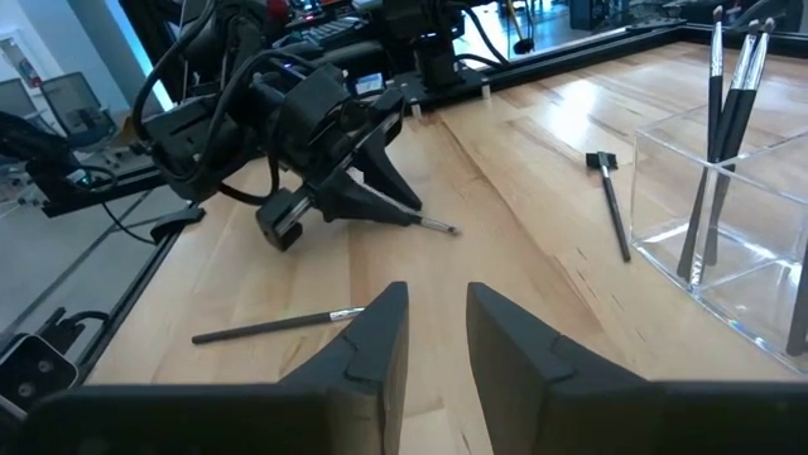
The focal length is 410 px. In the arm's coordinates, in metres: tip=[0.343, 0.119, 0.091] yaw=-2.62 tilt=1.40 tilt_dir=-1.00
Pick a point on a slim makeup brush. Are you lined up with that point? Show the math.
Slim makeup brush: at (734, 139)
Where the gripper would land, going straight down: below the picture
Offset right in the picture ≈ 0.163 m
Offset up in the picture ≈ 0.128 m
Picture right, in the arm's axes = (cos(yaw), sin(yaw)) = (cos(-2.62), sin(-2.62)) = (-0.867, -0.498)
Picture up, in the arm's axes = (-sin(yaw), cos(yaw)) = (0.498, -0.867)
Move = offset right × picture right + offset up × picture up = 0.163 × (-0.867, -0.498) + 0.128 × (0.498, -0.867) = (-0.078, -0.192) m
Target = tip + move = (0.343, 0.119) + (-0.078, -0.192) = (0.265, -0.073) m
Distance to move = √((-0.078)² + (-0.192)²) = 0.207 m
Lined up (within 0.02 m)? 0.207 ≥ 0.02, so no
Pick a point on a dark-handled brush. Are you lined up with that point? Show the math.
Dark-handled brush: at (601, 159)
Where the gripper would land, going straight down: below the picture
Offset right in the picture ≈ 0.146 m
Offset up in the picture ≈ 0.256 m
Picture right, in the arm's axes = (cos(yaw), sin(yaw)) = (cos(-2.62), sin(-2.62)) = (-0.867, -0.498)
Picture up, in the arm's axes = (-sin(yaw), cos(yaw)) = (0.498, -0.867)
Move = offset right × picture right + offset up × picture up = 0.146 × (-0.867, -0.498) + 0.256 × (0.498, -0.867) = (0.001, -0.295) m
Target = tip + move = (0.343, 0.119) + (0.001, -0.295) = (0.344, -0.176) m
Distance to move = √(0.001² + (-0.295)²) = 0.295 m
Lined up (within 0.02 m)? 0.295 ≥ 0.02, so no
